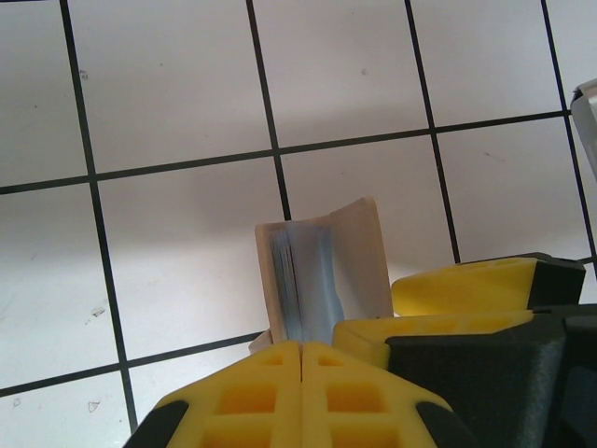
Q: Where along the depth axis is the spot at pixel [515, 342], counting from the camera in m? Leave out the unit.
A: 0.077
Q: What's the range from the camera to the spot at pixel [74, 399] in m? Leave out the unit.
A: 0.186
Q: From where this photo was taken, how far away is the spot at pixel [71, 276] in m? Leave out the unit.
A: 0.189
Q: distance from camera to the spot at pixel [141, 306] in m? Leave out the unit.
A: 0.194
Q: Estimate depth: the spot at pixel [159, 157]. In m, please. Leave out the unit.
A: 0.200
